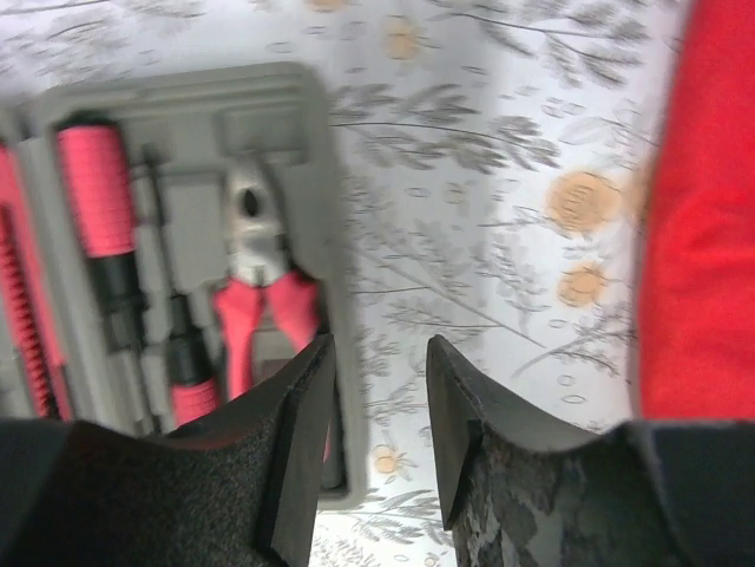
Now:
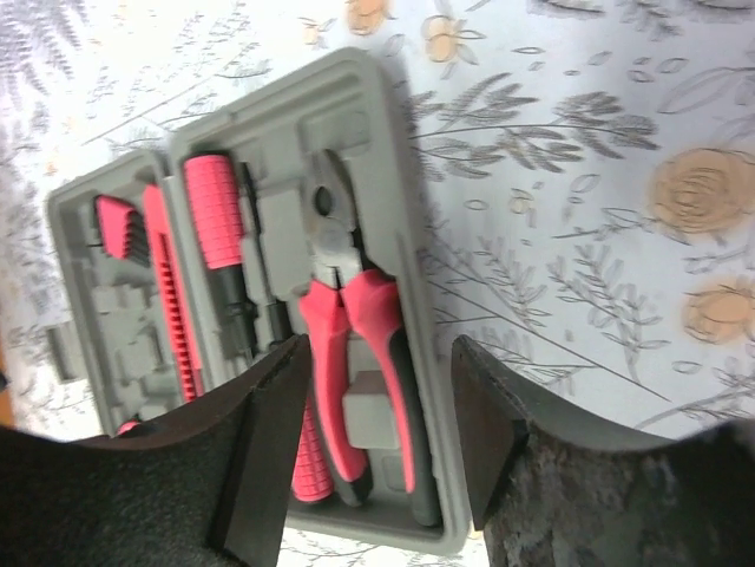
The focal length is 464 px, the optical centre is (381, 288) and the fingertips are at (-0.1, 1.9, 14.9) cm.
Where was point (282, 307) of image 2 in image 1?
[183, 300]
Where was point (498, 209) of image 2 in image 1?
[436, 198]
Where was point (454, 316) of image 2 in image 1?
[388, 286]
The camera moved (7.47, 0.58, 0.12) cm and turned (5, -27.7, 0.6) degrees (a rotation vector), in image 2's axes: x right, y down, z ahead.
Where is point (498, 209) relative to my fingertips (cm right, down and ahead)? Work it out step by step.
Same point in image 1: (436, 198)
Lens distortion: small
Corrected for the turn = (436, 198) rotated by (-5, 27.7, -0.6) degrees = (695, 224)
Shift in x = 695 - 498 = 197 px
Pixels from centre = 695 - 381 = 314 px
Depth = (focal length * move right - pixels from centre * move ahead) / shift = (464 * 7.47 - 314 * 0.12) / 197 = (3466.08 - 37.68) / 197 = 3428.4 / 197 = 17.4 cm
Right of the camera = (x - centre x) * depth / focal length = (498 - 381) * 17.4 / 464 = 4.4 cm
Down from the camera = (y - centre y) * depth / focal length = (209 - 288) * 17.4 / 464 = -3.0 cm
From the fingertips = (right, down, depth) - fingertips = (4.4, -3.0, 17.4) - (-0.1, 1.9, 14.9) = (4.5, -4.9, 2.5) cm
Between the fingers? no
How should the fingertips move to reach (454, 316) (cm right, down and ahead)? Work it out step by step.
Same point in image 1: (388, 286)
Lens distortion: small
Corrected for the turn = (388, 286) rotated by (-5, 27.7, -0.6) degrees = (634, 329)
Shift in x = 634 - 454 = 180 px
Pixels from centre = 634 - 381 = 253 px
Depth = (focal length * move right - pixels from centre * move ahead) / shift = (464 * 7.47 - 253 * 0.12) / 180 = (3466.08 - 30.36) / 180 = 3435.72 / 180 = 19.1 cm
Right of the camera = (x - centre x) * depth / focal length = (454 - 381) * 19.1 / 464 = 3.0 cm
Down from the camera = (y - centre y) * depth / focal length = (316 - 288) * 19.1 / 464 = 1.2 cm
From the fingertips = (right, down, depth) - fingertips = (3.0, 1.2, 19.1) - (-0.1, 1.9, 14.9) = (3.1, -0.7, 4.2) cm
Between the fingers? no
